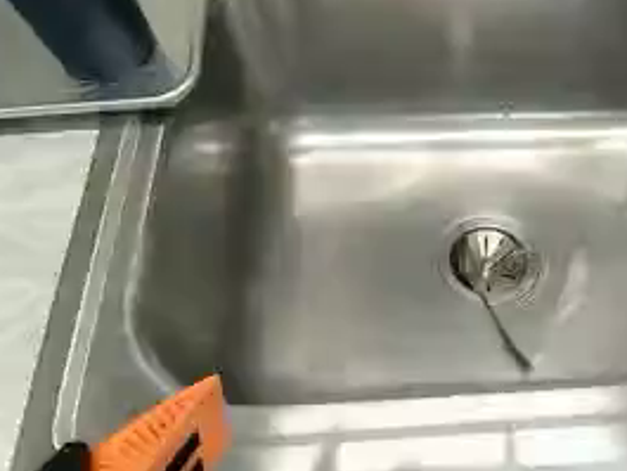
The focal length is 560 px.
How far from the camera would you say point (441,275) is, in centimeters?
approx. 59.8 centimeters
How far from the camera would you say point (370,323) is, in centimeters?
approx. 58.0 centimeters
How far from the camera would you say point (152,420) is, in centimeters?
approx. 16.1 centimeters
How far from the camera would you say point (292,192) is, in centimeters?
approx. 65.0 centimeters
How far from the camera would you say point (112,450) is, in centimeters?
approx. 15.1 centimeters
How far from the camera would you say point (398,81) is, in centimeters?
approx. 63.8 centimeters
